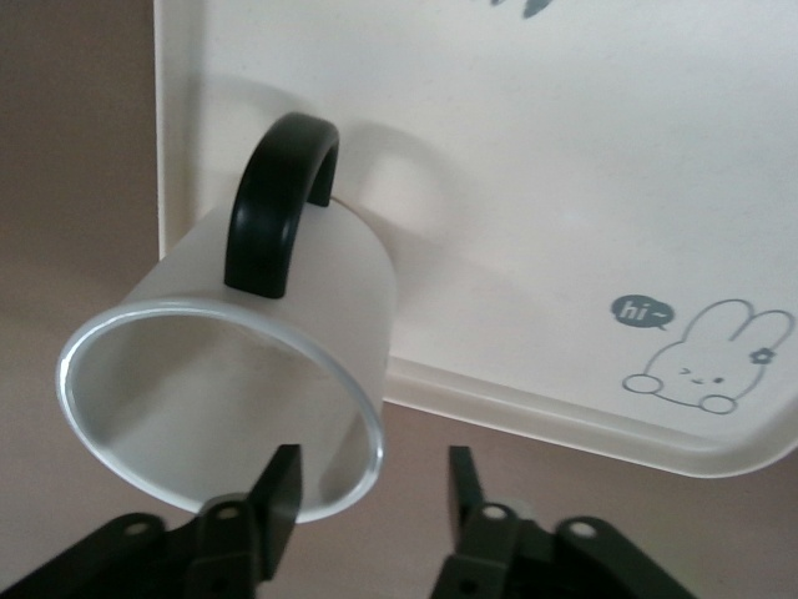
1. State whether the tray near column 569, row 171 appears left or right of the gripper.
right
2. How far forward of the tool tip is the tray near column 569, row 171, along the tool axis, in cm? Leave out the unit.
1.7
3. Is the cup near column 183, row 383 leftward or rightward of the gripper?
left
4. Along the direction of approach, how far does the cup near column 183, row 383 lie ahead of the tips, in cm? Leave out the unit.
1.6
